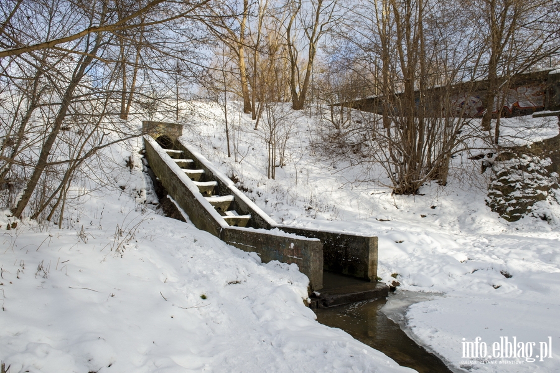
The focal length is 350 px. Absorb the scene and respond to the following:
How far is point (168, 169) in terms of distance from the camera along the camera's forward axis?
9.16 meters

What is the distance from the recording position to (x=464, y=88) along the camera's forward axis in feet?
33.5

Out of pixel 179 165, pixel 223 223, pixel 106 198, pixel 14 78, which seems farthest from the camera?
pixel 179 165

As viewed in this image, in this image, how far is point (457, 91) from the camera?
10.5m

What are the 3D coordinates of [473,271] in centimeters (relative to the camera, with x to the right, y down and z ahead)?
(351, 153, 631)

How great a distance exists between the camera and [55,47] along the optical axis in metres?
3.16

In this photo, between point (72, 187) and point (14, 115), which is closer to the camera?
point (14, 115)

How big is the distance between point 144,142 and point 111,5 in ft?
26.0

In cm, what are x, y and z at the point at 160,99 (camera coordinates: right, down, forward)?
(-152, -111, 443)

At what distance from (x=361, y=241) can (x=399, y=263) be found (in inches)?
41.5

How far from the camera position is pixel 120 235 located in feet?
16.4

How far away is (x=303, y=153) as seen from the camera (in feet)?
47.8

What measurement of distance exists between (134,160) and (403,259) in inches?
331

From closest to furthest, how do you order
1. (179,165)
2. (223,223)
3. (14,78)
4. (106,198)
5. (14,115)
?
1. (14,78)
2. (14,115)
3. (223,223)
4. (106,198)
5. (179,165)

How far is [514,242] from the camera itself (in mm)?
7531

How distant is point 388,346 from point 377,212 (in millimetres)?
6412

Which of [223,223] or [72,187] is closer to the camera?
[223,223]

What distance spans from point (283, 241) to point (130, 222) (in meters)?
2.90

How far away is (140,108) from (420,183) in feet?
28.2

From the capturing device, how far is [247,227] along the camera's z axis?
286 inches

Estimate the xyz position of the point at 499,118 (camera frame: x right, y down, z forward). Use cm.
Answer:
(634, -198, 1007)

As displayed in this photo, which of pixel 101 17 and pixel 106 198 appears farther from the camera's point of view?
pixel 106 198

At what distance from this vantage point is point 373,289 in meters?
5.70
